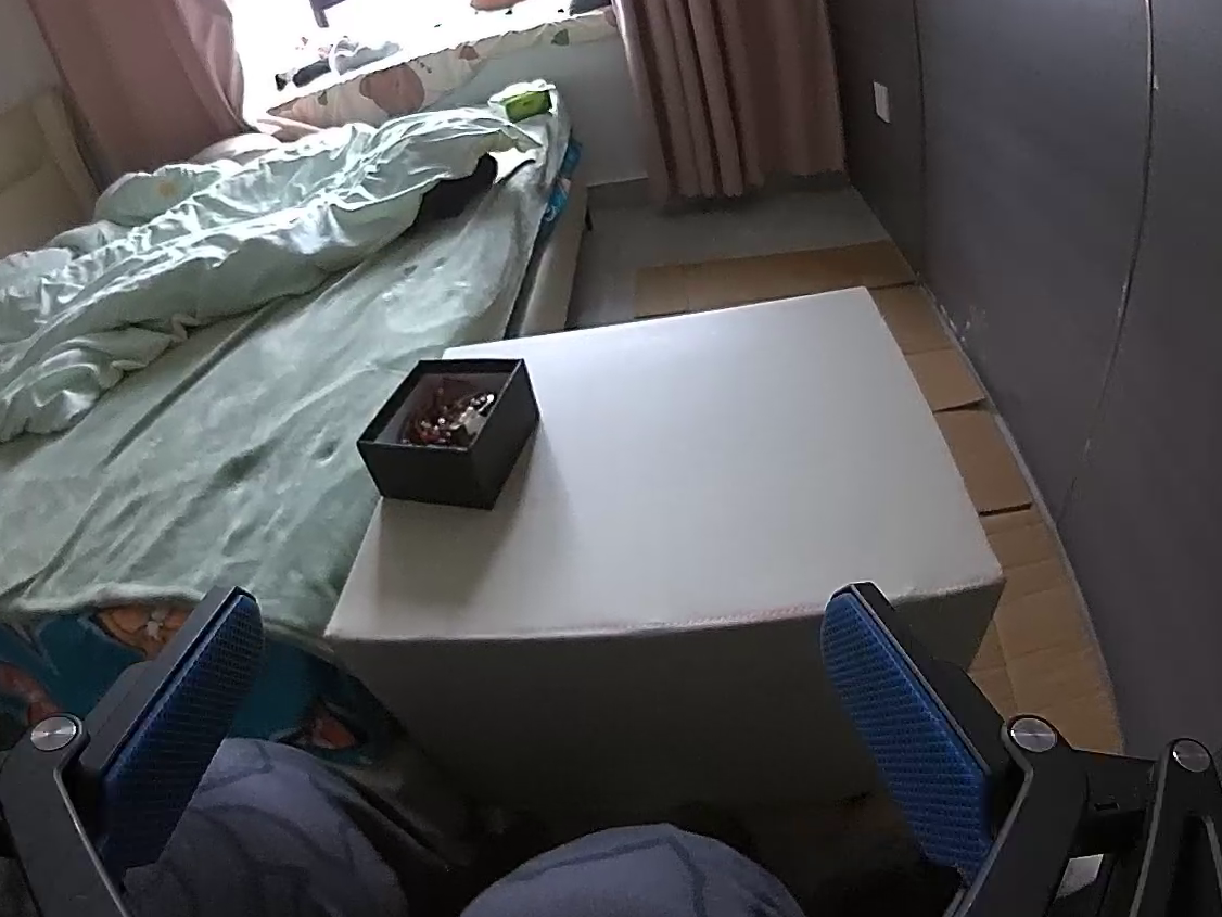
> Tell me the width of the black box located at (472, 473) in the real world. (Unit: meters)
0.130 m
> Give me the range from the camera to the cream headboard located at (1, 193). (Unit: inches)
71.3 in
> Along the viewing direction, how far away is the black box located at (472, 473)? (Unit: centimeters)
48.0 cm
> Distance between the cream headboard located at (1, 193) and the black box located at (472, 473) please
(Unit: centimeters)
250.3 cm
